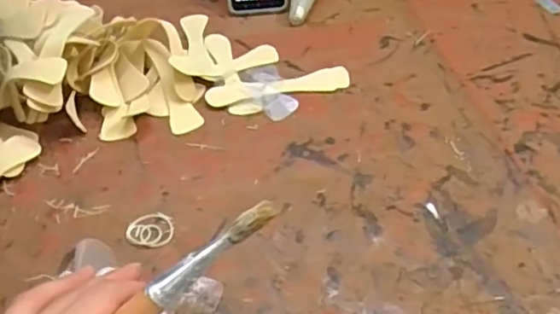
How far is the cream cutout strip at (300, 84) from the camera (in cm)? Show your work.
Edges: (205, 99), (349, 76)
Real size ≈ 16.2 cm
Size in pixels = √((349 - 205)² + (99 - 76)²) = 146 px
Focal length ≈ 590 px
Depth = focal length × real size / size in pixels = 590 × 16.2 / 146 = 65.5 cm
